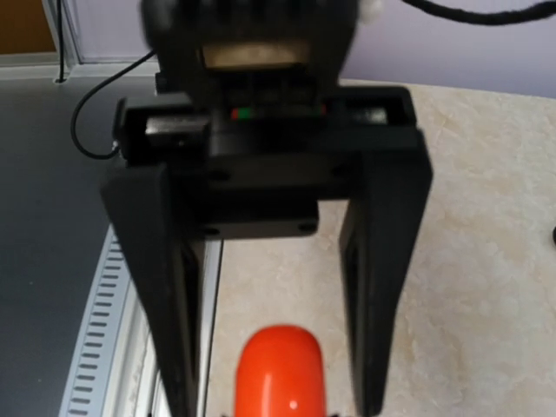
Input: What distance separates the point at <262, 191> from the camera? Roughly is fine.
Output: 17 centimetres
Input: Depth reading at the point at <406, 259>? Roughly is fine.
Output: 13 centimetres
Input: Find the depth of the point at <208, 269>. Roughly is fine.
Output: 45 centimetres
